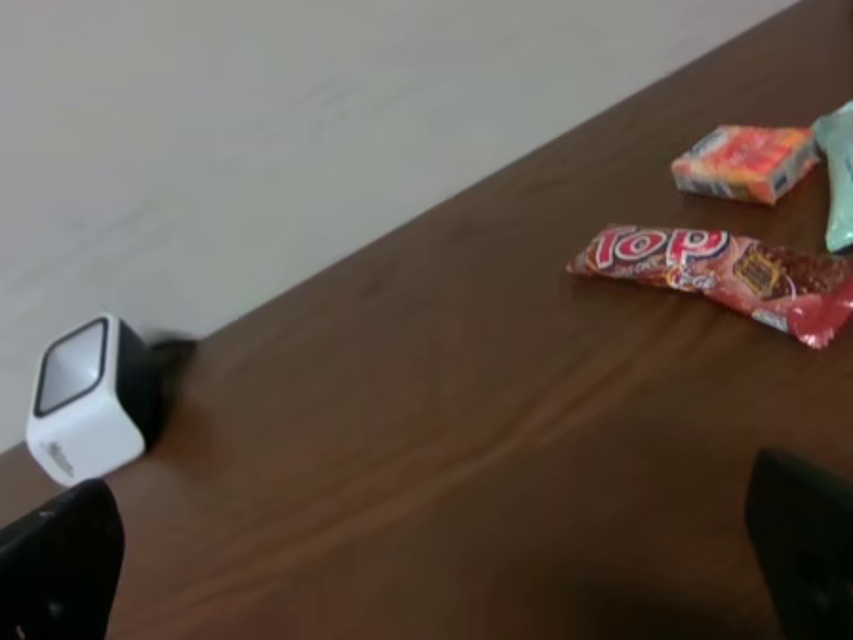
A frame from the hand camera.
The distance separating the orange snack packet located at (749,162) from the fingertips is 36.9 cm.
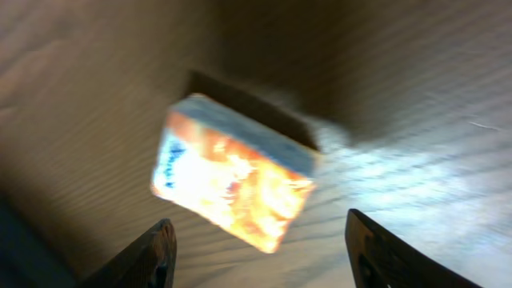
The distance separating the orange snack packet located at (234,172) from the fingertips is 3.5 cm.
